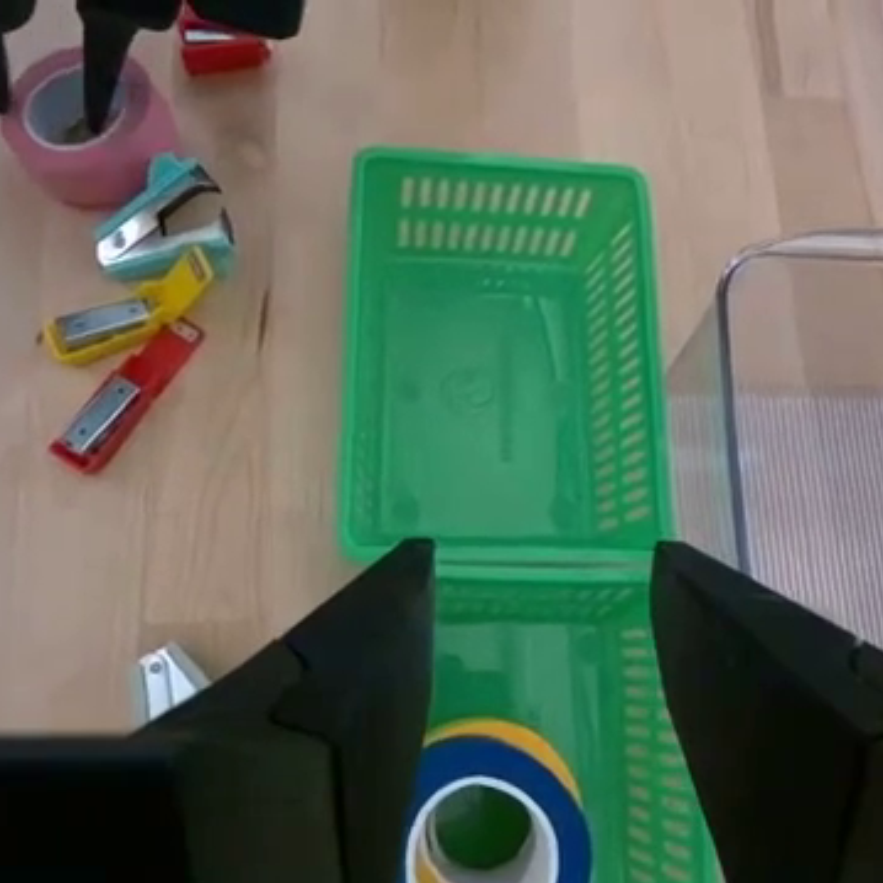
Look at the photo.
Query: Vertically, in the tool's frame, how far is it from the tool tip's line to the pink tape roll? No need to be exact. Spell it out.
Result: Up by five centimetres.
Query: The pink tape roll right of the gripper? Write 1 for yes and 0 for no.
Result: 0
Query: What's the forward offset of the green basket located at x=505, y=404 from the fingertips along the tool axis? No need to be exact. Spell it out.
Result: Twenty-two centimetres.
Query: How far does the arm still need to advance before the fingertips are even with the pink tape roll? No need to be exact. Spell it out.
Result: Twenty-three centimetres.
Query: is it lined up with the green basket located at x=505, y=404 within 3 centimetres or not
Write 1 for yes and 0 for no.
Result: 0
